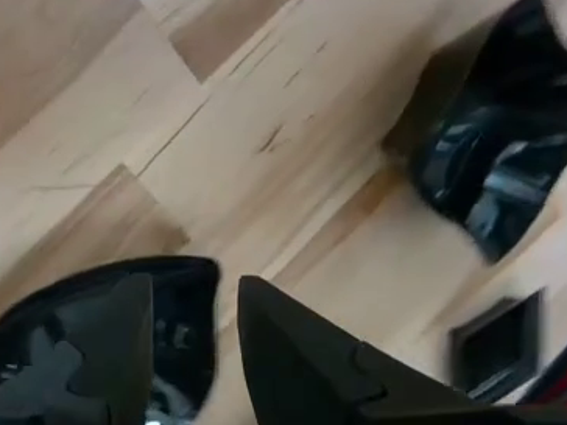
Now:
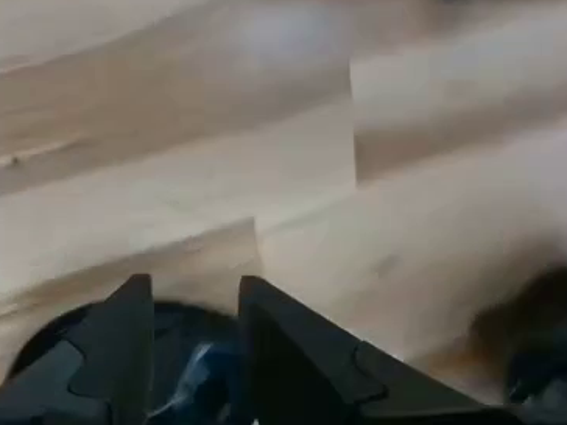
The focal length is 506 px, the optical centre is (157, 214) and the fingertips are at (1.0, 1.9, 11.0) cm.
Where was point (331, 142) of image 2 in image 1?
[153, 59]
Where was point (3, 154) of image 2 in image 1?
out of view
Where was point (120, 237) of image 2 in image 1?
[7, 244]
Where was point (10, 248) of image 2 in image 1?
out of view
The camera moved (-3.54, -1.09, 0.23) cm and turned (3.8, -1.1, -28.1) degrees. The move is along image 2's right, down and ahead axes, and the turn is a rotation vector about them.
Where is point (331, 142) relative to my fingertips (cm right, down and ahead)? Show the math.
Match in image 1: (153, 59)
Lens distortion: small
Without the rotation = (153, 59) rotated by (-3.8, 1.1, 28.1) degrees = (227, 112)
Disparity in x = 227 − 331 = -104 px
Pixels from centre = 227 − 157 = 70 px
Depth = (focal length × move right − pixels from centre × move ahead) ÷ disparity = (506 × (-3.54) − 70 × 0.23) ÷ (-104) = (-1791.24 − 16.1) ÷ (-104) = -1807.34 ÷ (-104) = 17.4 cm
Right of the camera = (x − centre x) × depth ÷ focal length = (331 − 157) × 17.4 ÷ 506 = 6.0 cm
Down from the camera = (y − centre y) × depth ÷ focal length = (142 − 214) × 17.4 ÷ 506 = -2.5 cm
Offset = (right, down, depth) − fingertips = (6.0, -2.5, 17.4) − (1.0, 1.9, 11.0) = (5.0, -4.4, 6.4) cm
Would closing now pinch that exact spot? no
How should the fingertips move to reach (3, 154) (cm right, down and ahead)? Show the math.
Match in image 1: out of view, so can't triangulate
Depth by eye ≈ 14.9 cm
Right of the camera = (x − centre x) × depth ÷ focal length = (3 − 157) × 14.9 ÷ 506 = -4.5 cm
Down from the camera = (y − centre y) × depth ÷ focal length = (154 − 214) × 14.9 ÷ 506 = -1.8 cm
Offset = (right, down, depth) − fingertips = (-4.5, -1.8, 14.9) − (1.0, 1.9, 11.0) = (-5.5, -3.7, 3.9) cm
Would closing now pinch that exact spot? no
